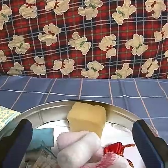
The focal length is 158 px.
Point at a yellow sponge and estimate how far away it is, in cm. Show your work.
Pixel: (87, 118)
Endpoints: (68, 114), (105, 122)
Size in pixels = √((105 − 68)² + (122 − 114)²) = 38 px
Real size ≈ 7.0 cm
Depth = focal length × real size ÷ size in pixels = 158 × 7.0 ÷ 38 = 29.1 cm
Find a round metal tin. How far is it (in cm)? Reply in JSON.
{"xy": [121, 111], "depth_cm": 29.2}
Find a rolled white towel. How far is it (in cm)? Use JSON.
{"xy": [78, 150], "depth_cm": 19.0}
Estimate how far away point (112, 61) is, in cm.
52.1
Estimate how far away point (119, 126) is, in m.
0.30
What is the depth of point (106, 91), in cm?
47.0
